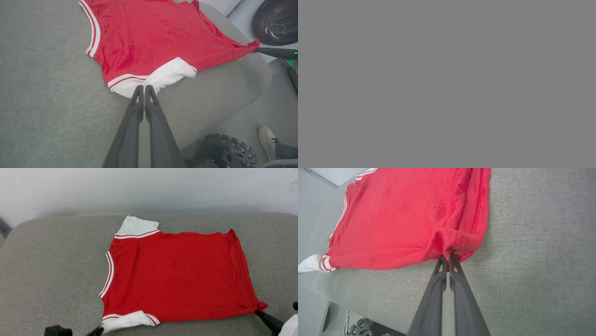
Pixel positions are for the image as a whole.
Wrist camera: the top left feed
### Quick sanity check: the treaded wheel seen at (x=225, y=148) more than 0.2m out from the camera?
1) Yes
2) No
1) Yes

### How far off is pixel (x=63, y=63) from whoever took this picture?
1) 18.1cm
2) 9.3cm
1) 18.1cm

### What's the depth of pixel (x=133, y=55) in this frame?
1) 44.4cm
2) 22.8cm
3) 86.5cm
2) 22.8cm

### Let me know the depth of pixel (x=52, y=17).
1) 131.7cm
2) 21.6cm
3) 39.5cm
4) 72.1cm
2) 21.6cm

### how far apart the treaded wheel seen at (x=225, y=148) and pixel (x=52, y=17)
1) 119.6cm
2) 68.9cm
2) 68.9cm

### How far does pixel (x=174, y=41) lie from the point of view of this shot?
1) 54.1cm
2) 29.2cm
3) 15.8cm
2) 29.2cm

